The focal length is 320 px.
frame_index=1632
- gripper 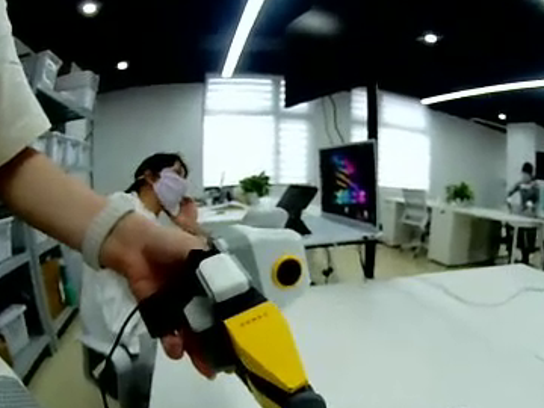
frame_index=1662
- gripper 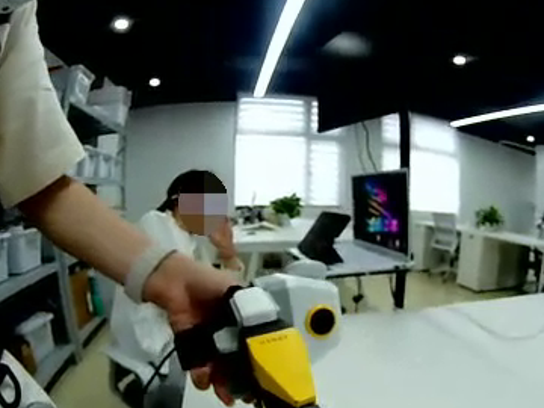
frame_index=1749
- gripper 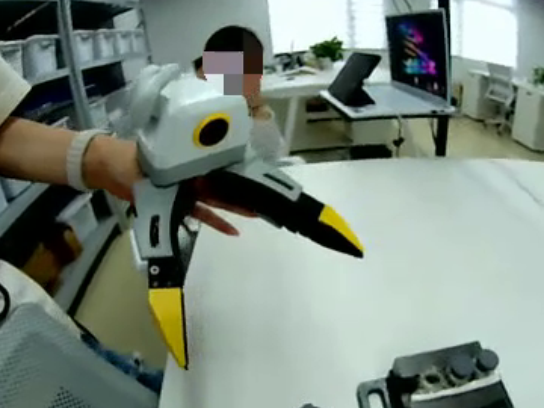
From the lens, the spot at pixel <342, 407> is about 0.2 m away.
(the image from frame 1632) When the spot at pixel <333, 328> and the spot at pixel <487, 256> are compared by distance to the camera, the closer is the spot at pixel <333, 328>.
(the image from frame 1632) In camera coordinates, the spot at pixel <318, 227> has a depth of 0.9 m.
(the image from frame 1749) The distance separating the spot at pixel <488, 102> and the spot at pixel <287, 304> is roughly 4.4 m.
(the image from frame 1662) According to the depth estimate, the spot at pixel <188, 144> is 4.2 m from the camera.
